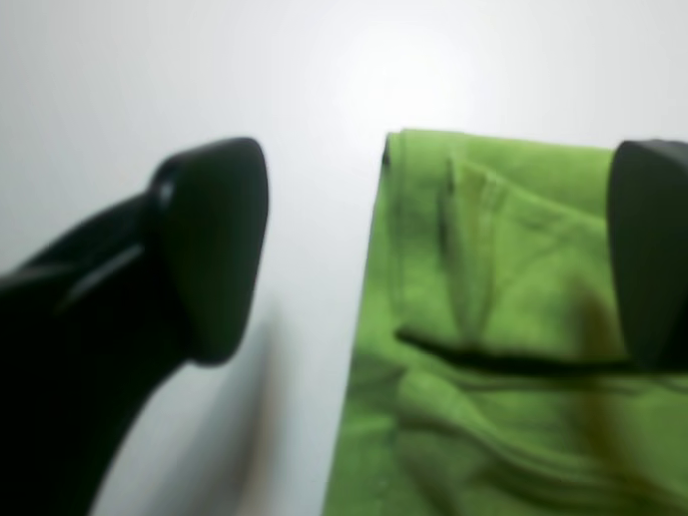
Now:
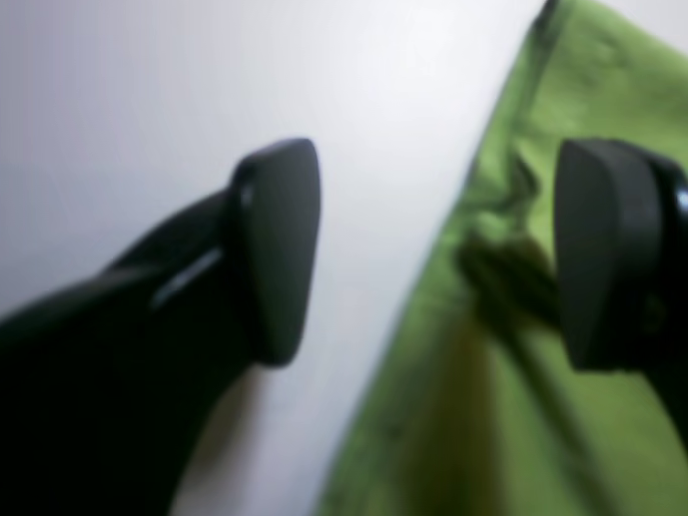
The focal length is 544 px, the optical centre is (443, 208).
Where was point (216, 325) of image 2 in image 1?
on the gripper
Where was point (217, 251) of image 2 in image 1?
on the gripper
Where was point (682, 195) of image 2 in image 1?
on the gripper
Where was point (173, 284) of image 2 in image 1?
on the gripper
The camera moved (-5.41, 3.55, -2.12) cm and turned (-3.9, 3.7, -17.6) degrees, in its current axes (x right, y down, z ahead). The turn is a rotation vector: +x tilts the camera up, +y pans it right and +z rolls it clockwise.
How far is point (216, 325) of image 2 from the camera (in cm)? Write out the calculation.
Match in image 1: it moves with the camera, so can't triangulate
Depth by eye ≈ 8.1 cm
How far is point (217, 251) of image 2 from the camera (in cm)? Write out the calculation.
Match in image 1: it moves with the camera, so can't triangulate
Depth by eye ≈ 8.0 cm
